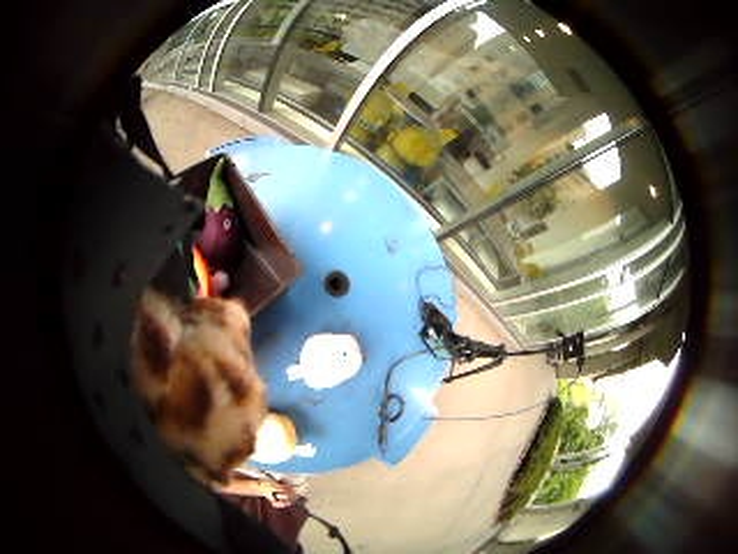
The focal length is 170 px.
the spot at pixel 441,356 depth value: 22.4 in.
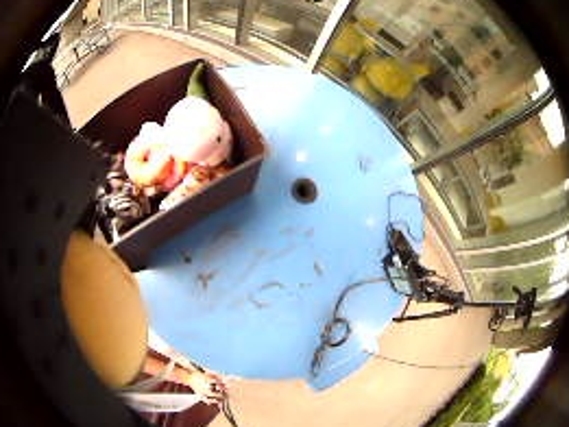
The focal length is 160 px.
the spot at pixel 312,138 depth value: 19.9 in.
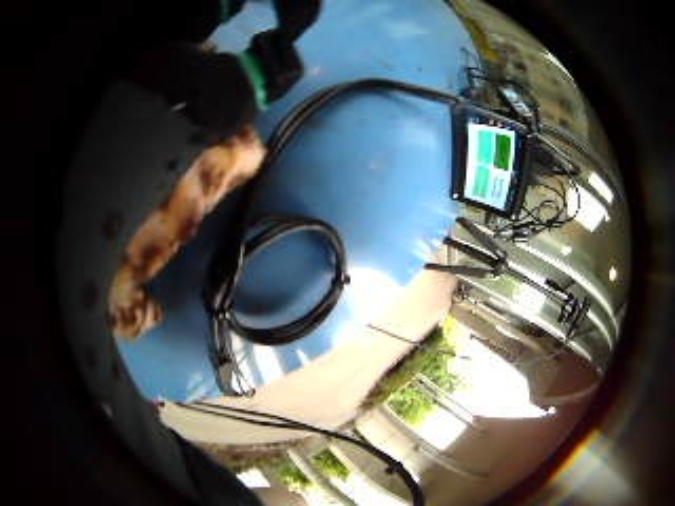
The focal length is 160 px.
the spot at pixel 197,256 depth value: 2.2 in.
